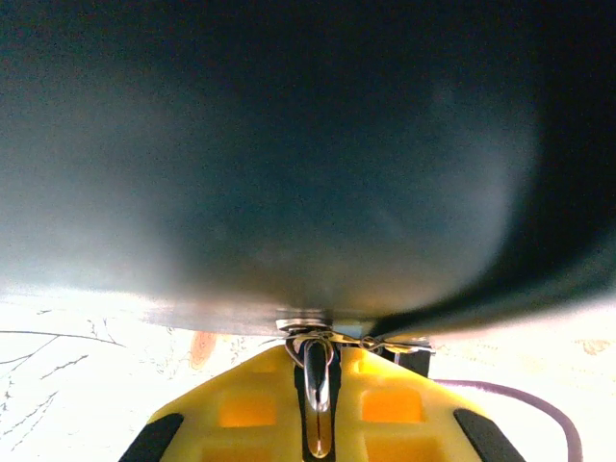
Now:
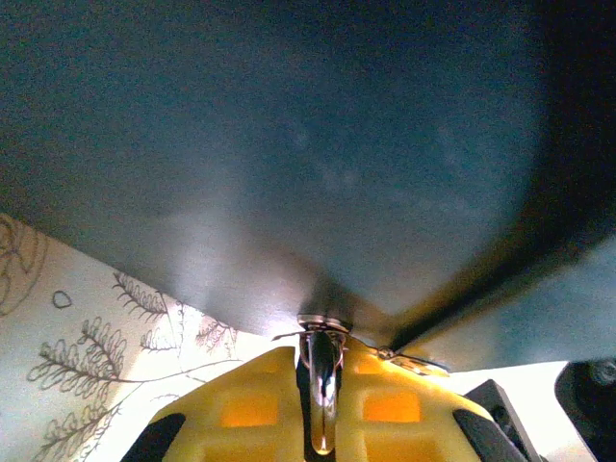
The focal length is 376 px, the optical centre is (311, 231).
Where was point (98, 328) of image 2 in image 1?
out of view
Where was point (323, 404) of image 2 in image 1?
moved
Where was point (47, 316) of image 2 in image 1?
out of view
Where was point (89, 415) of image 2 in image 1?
out of view
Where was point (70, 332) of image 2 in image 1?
out of view
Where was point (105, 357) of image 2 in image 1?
out of view
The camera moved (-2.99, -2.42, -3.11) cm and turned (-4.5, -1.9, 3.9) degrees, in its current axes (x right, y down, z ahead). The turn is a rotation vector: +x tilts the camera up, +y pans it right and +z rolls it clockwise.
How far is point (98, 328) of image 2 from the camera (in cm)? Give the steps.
In image 1: out of view, so can't triangulate
Depth by eye ≈ 7.4 cm
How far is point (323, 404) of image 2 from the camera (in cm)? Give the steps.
In image 1: it moved, so can't triangulate
Depth by eye ≈ 7.3 cm
